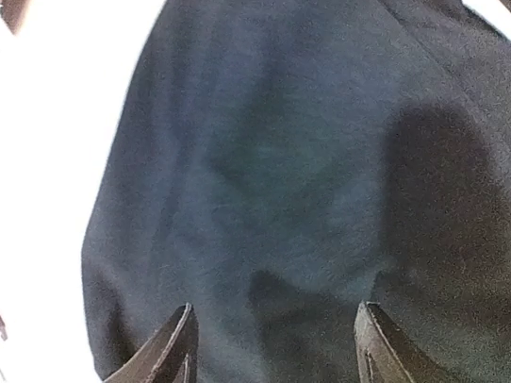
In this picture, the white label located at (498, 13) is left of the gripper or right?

right

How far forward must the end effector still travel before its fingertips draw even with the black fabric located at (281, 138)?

about 71 mm

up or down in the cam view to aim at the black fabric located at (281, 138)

up

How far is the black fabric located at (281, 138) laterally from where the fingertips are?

3 mm right

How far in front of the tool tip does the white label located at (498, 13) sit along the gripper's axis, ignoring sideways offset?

about 52 mm

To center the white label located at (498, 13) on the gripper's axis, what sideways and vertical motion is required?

91 mm right, 98 mm up

